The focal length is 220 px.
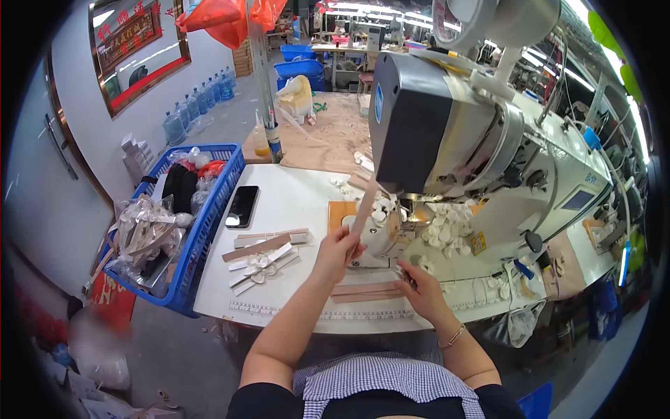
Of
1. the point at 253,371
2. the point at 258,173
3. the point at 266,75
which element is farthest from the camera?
the point at 258,173

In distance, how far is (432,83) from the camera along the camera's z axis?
0.457 feet

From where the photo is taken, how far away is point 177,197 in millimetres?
544

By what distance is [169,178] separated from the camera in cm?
54.7

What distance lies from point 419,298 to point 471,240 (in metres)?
0.294

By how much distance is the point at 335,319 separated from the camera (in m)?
0.410

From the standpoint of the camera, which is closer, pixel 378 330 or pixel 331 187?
pixel 378 330

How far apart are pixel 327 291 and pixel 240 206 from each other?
385 mm

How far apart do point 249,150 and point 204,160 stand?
0.190 metres

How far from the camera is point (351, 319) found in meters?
0.411

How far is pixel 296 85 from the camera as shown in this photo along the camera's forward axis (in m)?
0.815

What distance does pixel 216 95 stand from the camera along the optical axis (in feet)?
9.158

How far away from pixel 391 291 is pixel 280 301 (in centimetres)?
24.6

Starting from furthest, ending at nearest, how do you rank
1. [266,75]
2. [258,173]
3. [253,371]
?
[258,173]
[266,75]
[253,371]

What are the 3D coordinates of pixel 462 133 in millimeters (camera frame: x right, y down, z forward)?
(117, -71, 160)

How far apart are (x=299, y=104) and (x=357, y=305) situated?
842 mm

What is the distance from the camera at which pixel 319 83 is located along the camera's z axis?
2404 mm

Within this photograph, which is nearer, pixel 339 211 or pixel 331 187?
pixel 339 211

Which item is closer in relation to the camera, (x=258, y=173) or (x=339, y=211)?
(x=339, y=211)

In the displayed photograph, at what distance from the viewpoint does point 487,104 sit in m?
0.135

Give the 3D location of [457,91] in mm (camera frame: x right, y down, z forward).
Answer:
(105, -102, 138)

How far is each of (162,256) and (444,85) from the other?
70.7 centimetres

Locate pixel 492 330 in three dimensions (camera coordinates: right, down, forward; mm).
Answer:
(484, 363, 445)
